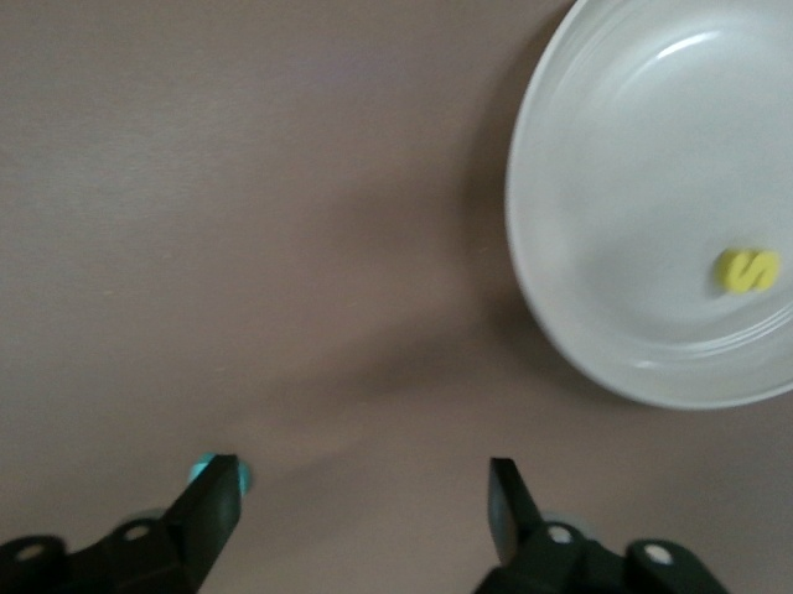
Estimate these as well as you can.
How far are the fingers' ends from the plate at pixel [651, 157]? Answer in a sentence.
The Euclidean distance from the gripper fingertips to the plate at pixel [651, 157] is 6.8in.
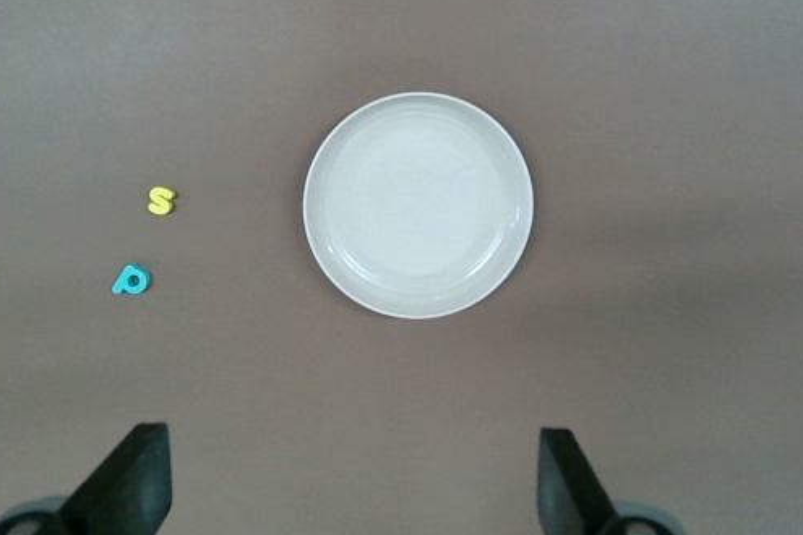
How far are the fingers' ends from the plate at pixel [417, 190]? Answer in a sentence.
The Euclidean distance from the gripper fingertips to the plate at pixel [417, 190] is 15.9in.
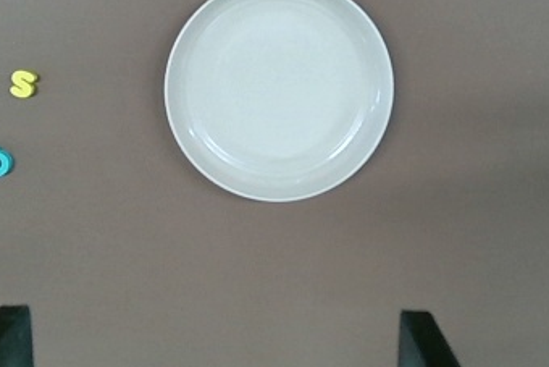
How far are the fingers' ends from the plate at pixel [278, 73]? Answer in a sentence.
The Euclidean distance from the gripper fingertips to the plate at pixel [278, 73] is 15.9in.
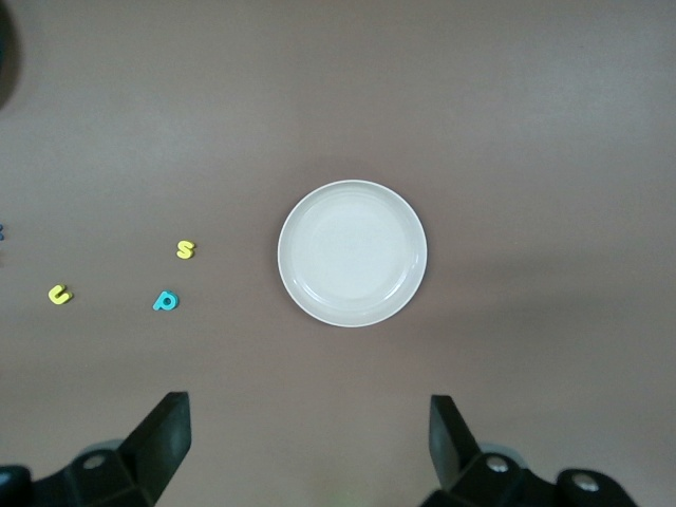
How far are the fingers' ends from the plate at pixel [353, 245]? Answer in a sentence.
The Euclidean distance from the gripper fingertips to the plate at pixel [353, 245] is 15.9in.
